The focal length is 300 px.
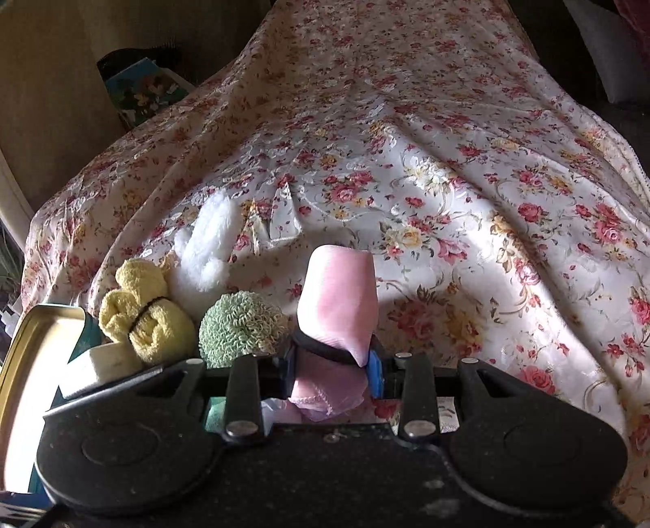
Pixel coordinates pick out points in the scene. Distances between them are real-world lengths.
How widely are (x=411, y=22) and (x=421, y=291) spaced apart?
0.759 meters

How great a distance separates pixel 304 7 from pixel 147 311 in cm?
93.3

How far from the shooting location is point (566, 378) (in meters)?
0.122

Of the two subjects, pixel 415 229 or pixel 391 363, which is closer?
pixel 391 363

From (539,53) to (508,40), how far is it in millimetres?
180

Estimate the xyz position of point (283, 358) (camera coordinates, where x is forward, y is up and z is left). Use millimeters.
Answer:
(104, -33, 18)

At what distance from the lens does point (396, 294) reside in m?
0.207

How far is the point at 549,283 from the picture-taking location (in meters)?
0.160

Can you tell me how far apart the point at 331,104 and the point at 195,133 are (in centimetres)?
24.7

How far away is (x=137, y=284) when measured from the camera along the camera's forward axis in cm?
20.0

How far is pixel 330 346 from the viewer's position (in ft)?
0.397

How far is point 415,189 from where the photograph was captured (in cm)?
27.1

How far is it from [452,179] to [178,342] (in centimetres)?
25.5

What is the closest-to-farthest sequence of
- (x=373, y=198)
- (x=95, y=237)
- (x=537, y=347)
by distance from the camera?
(x=537, y=347), (x=373, y=198), (x=95, y=237)

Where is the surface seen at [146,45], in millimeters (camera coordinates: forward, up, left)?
(849, 952, 807)

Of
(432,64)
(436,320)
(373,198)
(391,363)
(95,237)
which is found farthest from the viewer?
(432,64)

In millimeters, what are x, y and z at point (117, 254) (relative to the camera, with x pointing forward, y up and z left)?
(317, 15, 279)

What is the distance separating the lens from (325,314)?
0.124 metres

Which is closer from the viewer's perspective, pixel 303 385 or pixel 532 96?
pixel 303 385

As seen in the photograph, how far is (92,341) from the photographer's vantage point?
241 millimetres

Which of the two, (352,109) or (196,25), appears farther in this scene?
(196,25)

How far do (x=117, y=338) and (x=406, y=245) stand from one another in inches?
9.50

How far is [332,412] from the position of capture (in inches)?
4.74
